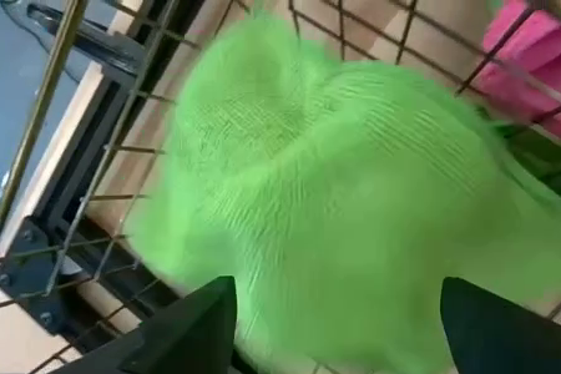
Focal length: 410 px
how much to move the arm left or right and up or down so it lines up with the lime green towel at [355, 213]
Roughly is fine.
Right 0.01 m / up 0.01 m
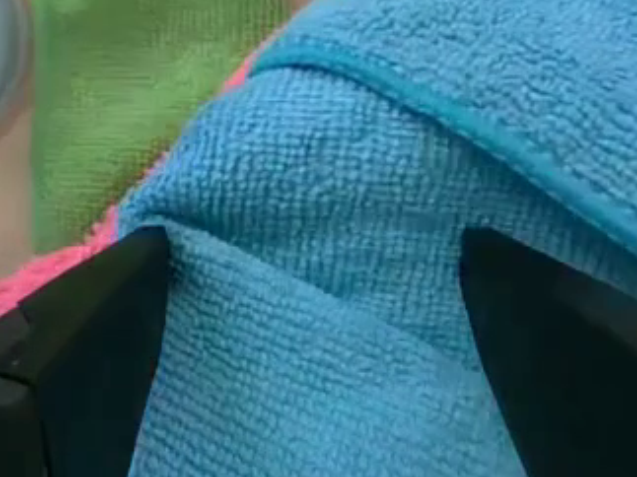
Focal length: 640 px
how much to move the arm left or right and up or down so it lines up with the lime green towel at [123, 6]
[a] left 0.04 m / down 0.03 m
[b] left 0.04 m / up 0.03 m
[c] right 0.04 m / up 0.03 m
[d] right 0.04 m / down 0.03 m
[b]
